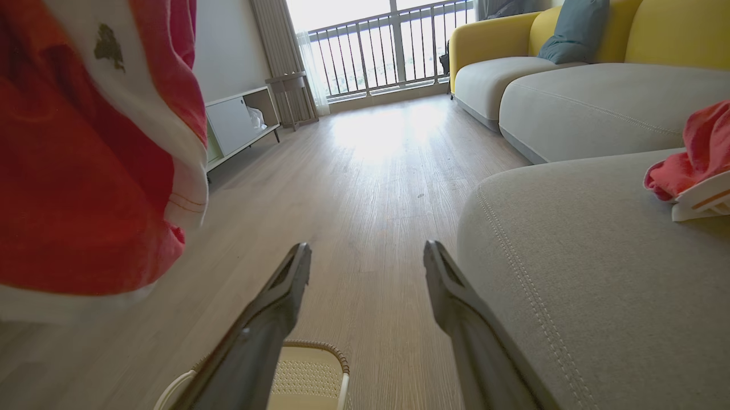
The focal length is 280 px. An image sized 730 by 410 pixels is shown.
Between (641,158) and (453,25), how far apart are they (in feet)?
11.242

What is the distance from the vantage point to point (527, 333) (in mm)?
261

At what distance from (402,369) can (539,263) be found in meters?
0.398

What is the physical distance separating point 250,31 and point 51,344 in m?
3.095

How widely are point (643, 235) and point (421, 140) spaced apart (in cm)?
168.1

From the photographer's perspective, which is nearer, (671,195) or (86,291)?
(86,291)

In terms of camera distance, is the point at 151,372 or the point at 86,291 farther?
the point at 151,372

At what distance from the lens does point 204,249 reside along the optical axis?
46.90 inches

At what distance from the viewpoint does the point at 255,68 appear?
294.3 cm

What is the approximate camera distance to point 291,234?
1145mm

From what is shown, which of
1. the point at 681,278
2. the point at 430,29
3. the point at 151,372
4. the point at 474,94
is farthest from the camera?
the point at 430,29

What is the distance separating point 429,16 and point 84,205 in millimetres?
3784

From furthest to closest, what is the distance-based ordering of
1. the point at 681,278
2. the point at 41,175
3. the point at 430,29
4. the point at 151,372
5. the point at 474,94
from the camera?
the point at 430,29 → the point at 474,94 → the point at 151,372 → the point at 681,278 → the point at 41,175

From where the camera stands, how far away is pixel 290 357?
50.7cm

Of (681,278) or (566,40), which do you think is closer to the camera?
(681,278)

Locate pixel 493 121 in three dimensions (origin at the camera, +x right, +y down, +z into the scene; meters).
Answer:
(0.752, -0.490, 1.652)

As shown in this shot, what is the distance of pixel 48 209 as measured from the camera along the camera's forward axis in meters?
0.117

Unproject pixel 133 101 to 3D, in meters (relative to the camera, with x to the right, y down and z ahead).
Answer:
(-0.105, -0.047, 0.127)

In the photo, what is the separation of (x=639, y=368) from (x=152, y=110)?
0.331m

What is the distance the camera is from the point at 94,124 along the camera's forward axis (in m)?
0.129

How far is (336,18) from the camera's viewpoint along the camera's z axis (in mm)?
3213

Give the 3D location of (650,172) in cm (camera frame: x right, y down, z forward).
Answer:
(32.9, -3.9, 31.6)

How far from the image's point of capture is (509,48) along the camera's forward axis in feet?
7.421
